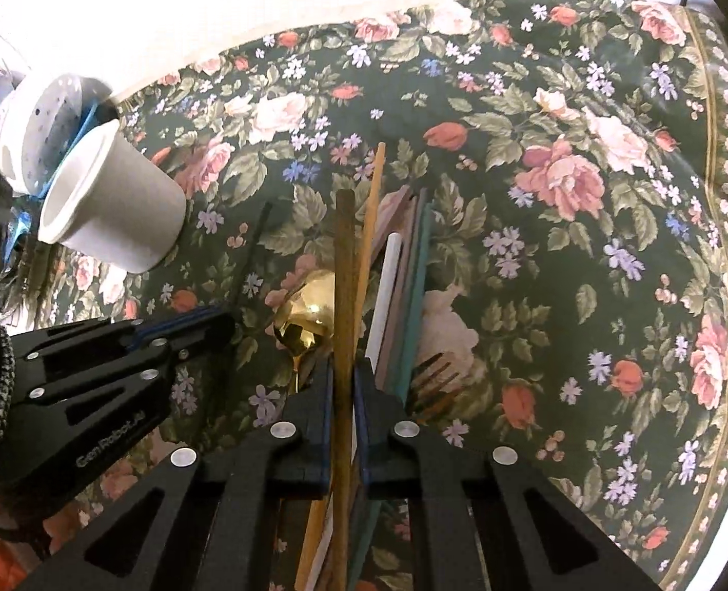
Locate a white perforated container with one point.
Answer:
(49, 121)

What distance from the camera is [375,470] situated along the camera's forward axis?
69 millimetres

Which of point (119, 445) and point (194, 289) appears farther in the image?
point (194, 289)

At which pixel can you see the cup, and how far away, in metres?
(116, 203), 0.143 metres

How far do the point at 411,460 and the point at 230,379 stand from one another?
12.9 cm

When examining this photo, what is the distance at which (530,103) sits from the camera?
0.169 m

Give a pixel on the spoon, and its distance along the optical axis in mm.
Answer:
[308,321], 161 mm

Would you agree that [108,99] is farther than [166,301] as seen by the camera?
Yes

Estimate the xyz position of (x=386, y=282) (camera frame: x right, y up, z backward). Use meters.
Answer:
(0.011, 0.006, -0.156)

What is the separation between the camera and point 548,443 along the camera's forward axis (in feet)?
0.374

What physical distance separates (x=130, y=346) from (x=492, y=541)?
0.514 ft

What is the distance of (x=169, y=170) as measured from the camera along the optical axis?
0.231 metres

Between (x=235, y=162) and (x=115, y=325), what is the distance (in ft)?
0.478

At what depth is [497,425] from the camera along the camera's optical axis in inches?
4.88

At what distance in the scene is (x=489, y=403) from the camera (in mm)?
128

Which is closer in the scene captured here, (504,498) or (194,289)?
(504,498)

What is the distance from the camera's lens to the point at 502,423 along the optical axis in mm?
123

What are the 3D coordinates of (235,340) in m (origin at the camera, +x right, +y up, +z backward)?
(-0.073, -0.026, -0.170)

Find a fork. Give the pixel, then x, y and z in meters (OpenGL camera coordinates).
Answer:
(436,377), at (0.034, -0.037, -0.139)

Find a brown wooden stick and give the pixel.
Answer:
(345, 259)

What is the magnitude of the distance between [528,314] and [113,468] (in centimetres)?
30.5

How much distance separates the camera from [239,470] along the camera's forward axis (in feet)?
0.202
